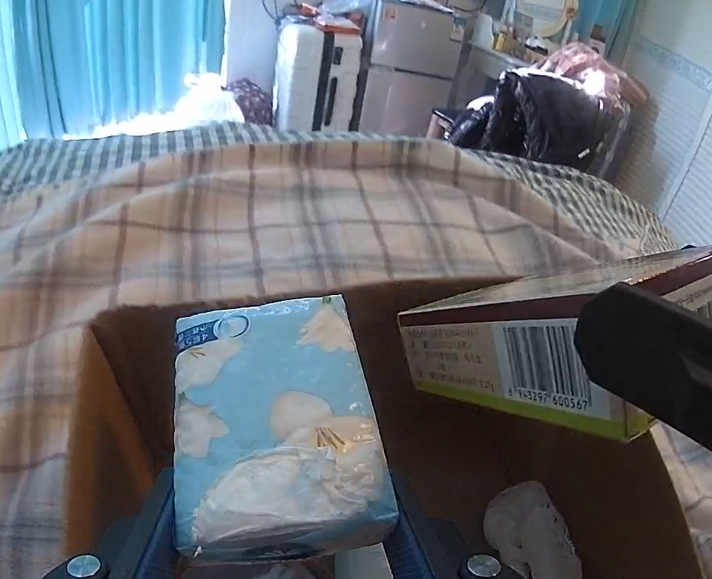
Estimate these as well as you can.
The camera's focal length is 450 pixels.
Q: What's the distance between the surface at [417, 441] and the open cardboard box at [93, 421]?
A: around 0.180m
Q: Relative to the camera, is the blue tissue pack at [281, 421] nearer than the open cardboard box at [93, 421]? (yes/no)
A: yes
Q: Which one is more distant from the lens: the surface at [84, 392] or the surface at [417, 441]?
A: the surface at [417, 441]
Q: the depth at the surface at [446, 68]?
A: around 1.978m
